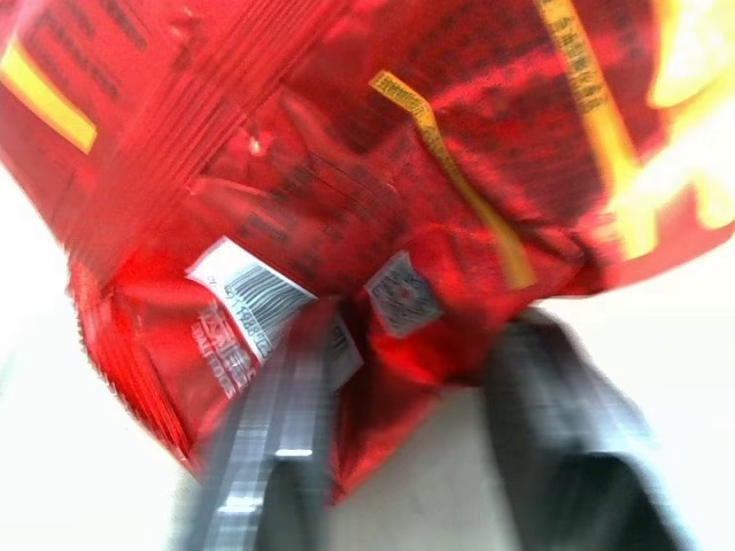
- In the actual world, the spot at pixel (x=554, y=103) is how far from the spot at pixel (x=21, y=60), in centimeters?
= 9.7
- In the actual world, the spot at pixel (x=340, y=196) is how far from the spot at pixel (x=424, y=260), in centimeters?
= 2.2
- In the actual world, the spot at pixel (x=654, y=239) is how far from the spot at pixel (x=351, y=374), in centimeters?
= 6.0
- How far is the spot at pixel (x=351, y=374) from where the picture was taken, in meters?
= 0.096
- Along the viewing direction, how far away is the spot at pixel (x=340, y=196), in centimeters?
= 9.1
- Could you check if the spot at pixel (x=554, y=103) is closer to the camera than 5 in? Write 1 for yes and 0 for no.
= 1
